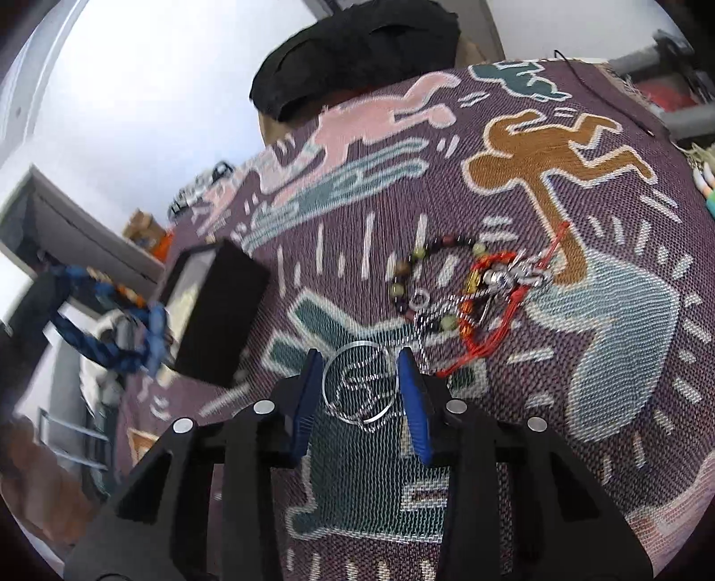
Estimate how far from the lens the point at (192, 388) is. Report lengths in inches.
9.2
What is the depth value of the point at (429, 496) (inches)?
4.2
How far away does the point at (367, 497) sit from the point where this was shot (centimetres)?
11.9
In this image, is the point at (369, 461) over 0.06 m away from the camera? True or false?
true
